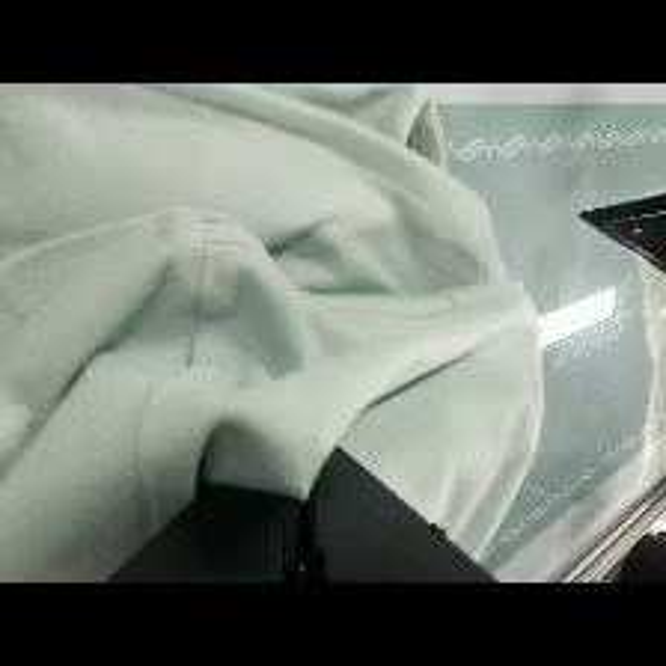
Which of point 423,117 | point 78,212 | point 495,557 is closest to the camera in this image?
point 78,212

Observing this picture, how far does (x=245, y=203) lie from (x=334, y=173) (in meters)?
0.038

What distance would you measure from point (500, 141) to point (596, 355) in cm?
19.0

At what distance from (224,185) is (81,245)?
48 millimetres

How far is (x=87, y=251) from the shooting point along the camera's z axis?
183 millimetres

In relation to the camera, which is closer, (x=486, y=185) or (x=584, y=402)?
(x=486, y=185)

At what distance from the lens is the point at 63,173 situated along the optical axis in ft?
0.592

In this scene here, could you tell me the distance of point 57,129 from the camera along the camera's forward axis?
17.9 centimetres

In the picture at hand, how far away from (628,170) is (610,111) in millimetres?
49

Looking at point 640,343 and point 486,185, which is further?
point 640,343

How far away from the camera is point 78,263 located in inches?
7.16

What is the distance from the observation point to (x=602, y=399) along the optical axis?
0.484 metres

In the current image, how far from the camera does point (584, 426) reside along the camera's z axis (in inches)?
18.62

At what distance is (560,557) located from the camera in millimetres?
494

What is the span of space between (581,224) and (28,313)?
12.85 inches

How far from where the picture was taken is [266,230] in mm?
222

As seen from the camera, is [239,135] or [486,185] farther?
[486,185]

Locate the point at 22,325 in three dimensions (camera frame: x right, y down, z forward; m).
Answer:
(-0.071, -0.005, 0.177)

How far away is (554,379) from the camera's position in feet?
1.392

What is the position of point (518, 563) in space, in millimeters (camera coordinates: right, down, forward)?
(130, 137, 447)

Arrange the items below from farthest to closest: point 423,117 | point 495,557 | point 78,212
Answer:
point 495,557
point 423,117
point 78,212

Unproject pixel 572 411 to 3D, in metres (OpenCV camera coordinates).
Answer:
(0.167, 0.043, 0.454)

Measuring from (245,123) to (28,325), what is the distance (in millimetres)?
90
